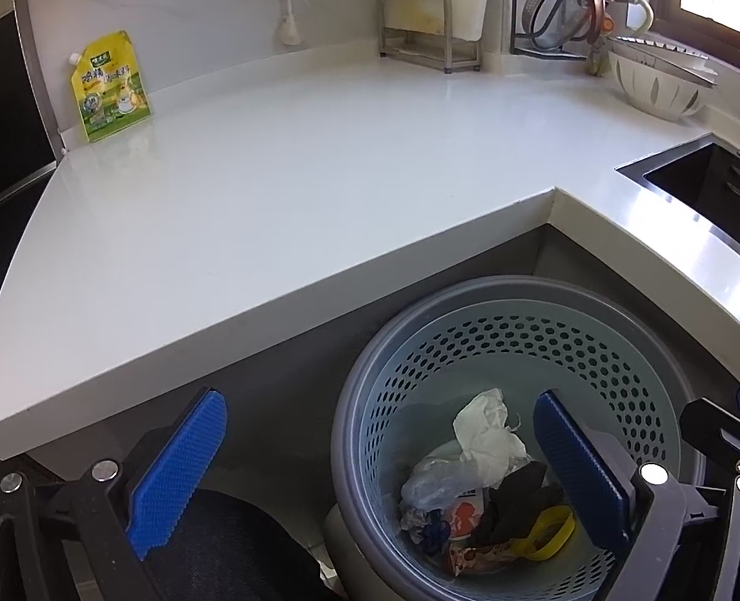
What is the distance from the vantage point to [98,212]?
30.5cm

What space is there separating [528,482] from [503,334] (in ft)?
0.57

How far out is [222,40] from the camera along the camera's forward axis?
537mm

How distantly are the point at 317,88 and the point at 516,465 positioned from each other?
1.878 feet

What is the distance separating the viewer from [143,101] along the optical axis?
515 mm

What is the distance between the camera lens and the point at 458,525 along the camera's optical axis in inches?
14.43

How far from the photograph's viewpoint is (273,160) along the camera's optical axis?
33.4 centimetres

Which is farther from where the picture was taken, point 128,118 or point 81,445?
point 128,118

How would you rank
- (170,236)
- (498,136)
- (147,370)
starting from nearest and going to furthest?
1. (147,370)
2. (170,236)
3. (498,136)

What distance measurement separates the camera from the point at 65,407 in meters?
0.17

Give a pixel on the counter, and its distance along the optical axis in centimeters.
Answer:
(268,214), 26.8 centimeters

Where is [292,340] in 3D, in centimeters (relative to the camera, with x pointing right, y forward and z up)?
(-5.1, 25.0, -2.6)

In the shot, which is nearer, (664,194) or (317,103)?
(664,194)

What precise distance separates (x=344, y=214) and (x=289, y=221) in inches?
1.55

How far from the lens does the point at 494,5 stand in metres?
0.49

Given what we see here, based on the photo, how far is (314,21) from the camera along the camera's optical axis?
0.59 meters

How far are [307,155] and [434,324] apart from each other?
7.57 inches

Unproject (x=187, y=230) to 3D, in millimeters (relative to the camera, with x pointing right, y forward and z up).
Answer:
(-138, 263, 51)
